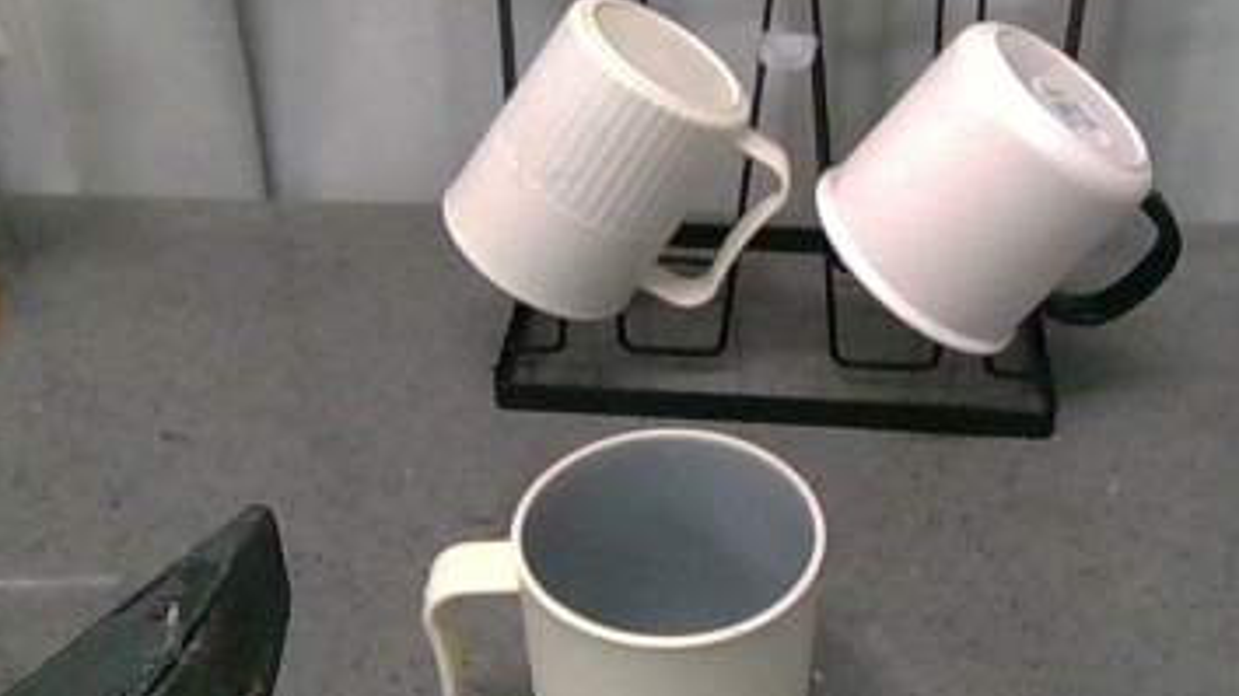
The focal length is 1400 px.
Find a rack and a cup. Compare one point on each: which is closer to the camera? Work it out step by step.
Rack: at (796, 348), depth ≈ 60.4 cm
Cup: at (663, 550), depth ≈ 42.7 cm
Compare the depths: 42.7 < 60.4
Answer: cup
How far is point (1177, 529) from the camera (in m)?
0.51
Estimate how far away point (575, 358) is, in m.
0.59
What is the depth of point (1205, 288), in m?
0.66
